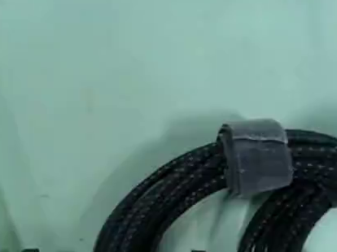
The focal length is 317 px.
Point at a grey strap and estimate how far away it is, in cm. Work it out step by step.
Location: (255, 157)
Endpoints: (251, 120), (262, 192)
Apparent size = sqrt((262 - 251)**2 + (192 - 120)**2) = 73 px
Real size ~ 2.9 cm
Depth = focal length * real size / apparent size = 317 * 2.9 / 73 = 12.6 cm
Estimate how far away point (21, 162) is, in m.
0.15
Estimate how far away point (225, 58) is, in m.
0.14
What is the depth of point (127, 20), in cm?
13.7
